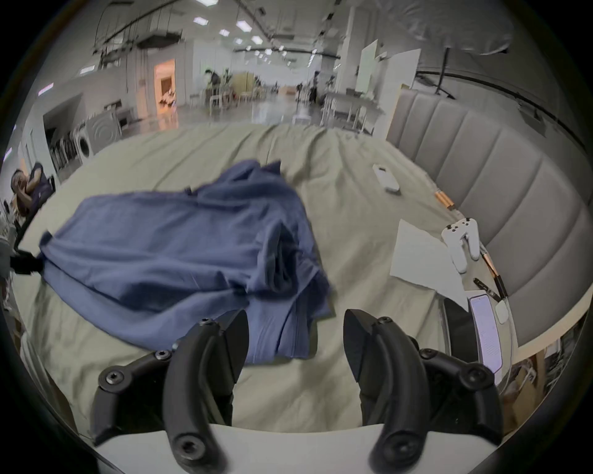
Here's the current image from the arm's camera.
Q1. How far is the spot at 186,257 located from the spot at 350,142? (Unit: inches) A rough figure will do.
A1. 29 in.

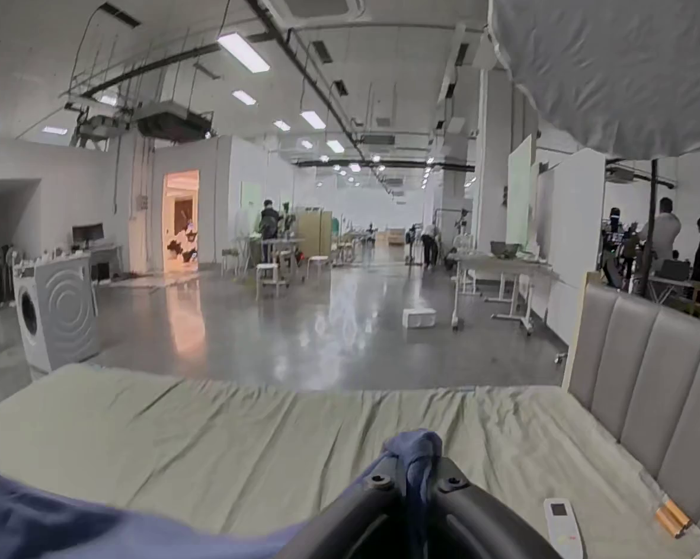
Q2. How far is the spot at 658,80 located from the spot at 246,353? (Unit: inches) A rough figure will do.
A2. 116 in.

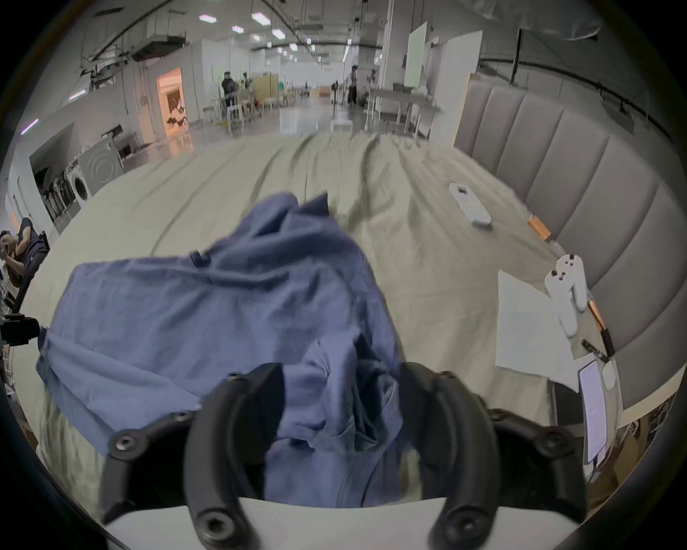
Q3. How far is the spot at 402,228 located from the spot at 368,251? (Unit: inches) A rough figure will do.
A3. 3 in.

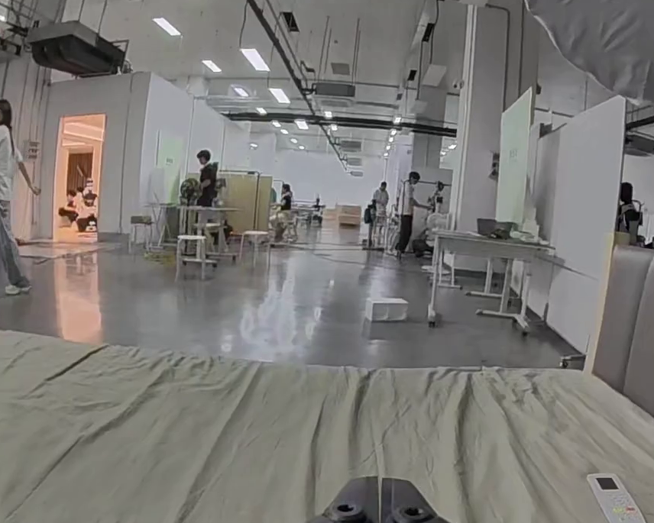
Q4. How far is the spot at 168,75 located from the spot at 376,359? (Unit: inches) A rough figure will do.
A4. 287 in.

